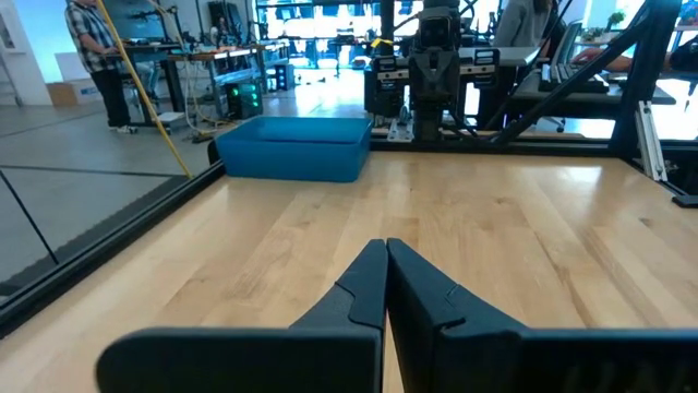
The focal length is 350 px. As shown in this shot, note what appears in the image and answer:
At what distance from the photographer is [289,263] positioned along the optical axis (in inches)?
15.10

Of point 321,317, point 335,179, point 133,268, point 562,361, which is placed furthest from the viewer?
point 335,179

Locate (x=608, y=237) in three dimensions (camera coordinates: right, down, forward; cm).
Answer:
(30.4, 4.4, 41.6)

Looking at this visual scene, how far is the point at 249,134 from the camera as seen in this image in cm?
70.8

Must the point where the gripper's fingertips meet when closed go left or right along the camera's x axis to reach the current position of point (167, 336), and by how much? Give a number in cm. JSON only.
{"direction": "left", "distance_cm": 2.9}

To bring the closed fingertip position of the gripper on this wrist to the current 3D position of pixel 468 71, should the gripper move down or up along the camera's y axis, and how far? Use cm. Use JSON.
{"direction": "up", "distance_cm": 21.3}

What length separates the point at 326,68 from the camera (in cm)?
497.5

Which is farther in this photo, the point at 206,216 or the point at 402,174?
the point at 402,174

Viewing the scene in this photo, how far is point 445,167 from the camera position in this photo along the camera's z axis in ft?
2.082

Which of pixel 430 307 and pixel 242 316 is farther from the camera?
pixel 242 316

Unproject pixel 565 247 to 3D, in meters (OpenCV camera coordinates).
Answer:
(0.243, 0.054, 0.399)

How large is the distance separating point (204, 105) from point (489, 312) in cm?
513.7

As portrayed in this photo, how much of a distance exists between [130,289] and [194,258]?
7.0cm

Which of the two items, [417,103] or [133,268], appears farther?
[417,103]

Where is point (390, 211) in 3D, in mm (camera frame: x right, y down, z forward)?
(54, 15, 492)

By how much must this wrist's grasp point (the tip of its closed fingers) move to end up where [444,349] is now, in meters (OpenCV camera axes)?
(0.004, 0.004, -0.054)

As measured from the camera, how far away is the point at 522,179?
579 mm

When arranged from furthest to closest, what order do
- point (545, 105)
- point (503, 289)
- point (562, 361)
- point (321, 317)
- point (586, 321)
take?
point (545, 105) > point (503, 289) > point (586, 321) > point (321, 317) > point (562, 361)

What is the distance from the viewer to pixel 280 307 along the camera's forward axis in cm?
32.3

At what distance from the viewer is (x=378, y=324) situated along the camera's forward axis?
0.061 meters

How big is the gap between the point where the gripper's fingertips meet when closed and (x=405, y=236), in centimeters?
32.6

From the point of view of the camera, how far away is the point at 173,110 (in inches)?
173.79

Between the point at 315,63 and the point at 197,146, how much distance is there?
6.874 feet

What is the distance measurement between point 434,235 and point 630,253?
0.212 metres

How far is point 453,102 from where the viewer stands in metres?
0.668

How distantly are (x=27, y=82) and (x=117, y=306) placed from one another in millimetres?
6191

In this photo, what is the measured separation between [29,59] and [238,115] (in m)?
2.778
